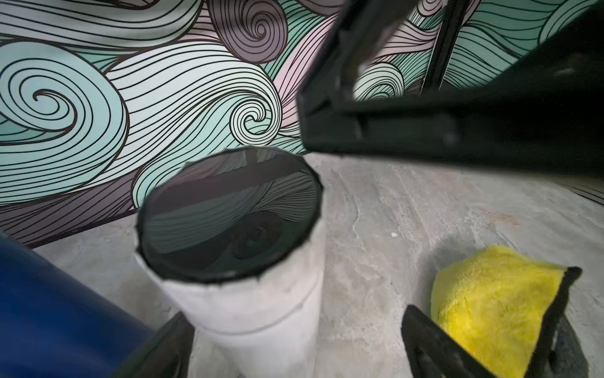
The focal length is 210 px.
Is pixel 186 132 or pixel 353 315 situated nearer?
pixel 353 315

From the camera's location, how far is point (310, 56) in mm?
418

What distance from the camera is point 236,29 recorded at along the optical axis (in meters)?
0.346

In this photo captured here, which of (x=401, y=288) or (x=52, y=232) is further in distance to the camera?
(x=52, y=232)

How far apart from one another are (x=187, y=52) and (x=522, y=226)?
1.905 ft

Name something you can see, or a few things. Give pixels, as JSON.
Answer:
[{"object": "dark glossy lid", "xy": [229, 216]}]

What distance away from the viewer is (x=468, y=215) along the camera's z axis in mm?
342

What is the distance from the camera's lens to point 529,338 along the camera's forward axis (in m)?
0.178

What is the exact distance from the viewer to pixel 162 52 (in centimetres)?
32.4

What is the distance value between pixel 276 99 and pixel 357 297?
0.368 m

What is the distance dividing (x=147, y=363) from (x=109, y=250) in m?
0.390

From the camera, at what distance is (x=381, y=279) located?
28.1 cm

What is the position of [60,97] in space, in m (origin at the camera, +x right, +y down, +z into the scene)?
(-0.343, -0.129, 0.305)

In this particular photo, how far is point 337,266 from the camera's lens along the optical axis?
29.9cm

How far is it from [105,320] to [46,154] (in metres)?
0.332

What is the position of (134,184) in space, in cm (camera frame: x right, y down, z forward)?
(-31.7, -1.6, 41.1)

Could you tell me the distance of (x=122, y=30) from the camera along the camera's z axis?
0.965ft

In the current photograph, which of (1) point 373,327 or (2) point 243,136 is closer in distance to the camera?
(1) point 373,327
